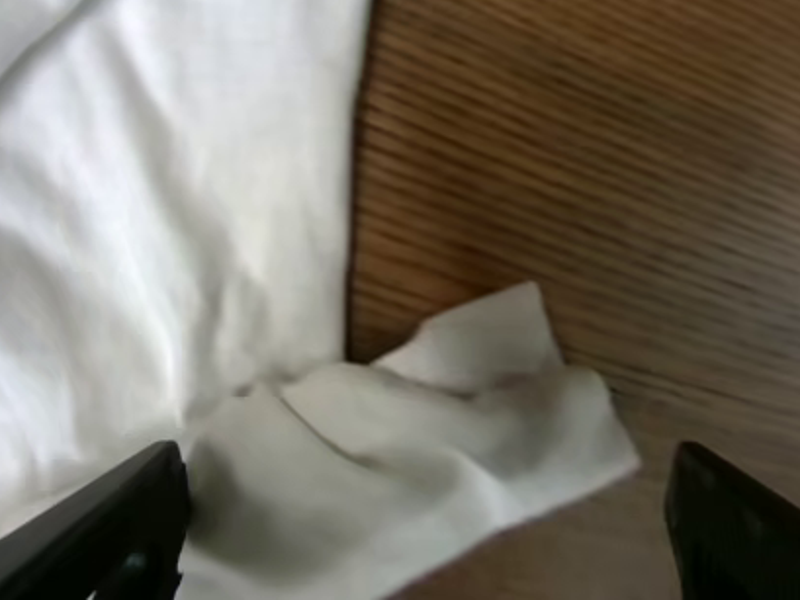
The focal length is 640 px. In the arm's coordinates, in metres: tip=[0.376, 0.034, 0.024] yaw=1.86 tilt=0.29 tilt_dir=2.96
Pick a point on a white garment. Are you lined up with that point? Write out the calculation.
White garment: pixel (77, 286)
Going straight down, the gripper lands at: (420, 442)
Error right in the picture: about -0.058 m
Error up in the picture: about 0.023 m
Picture right, in the arm's axes = (cos(yaw), sin(yaw)) = (cos(1.86), sin(1.86)) = (-0.285, 0.958)
Picture up, in the arm's axes = (-sin(yaw), cos(yaw)) = (-0.958, -0.285)
Move = error right * picture right + error up * picture up = -0.058 * (-0.285, 0.958) + 0.023 * (-0.958, -0.285) = (-0.006, -0.062) m
Goal = tip + move = (0.376, 0.034) + (-0.006, -0.062) = (0.370, -0.028) m
Length of the move = sqrt((-0.006)^2 + (-0.062)^2) = 0.062 m
Lined up (within 0.02 m)? 0.062 >= 0.02, so no
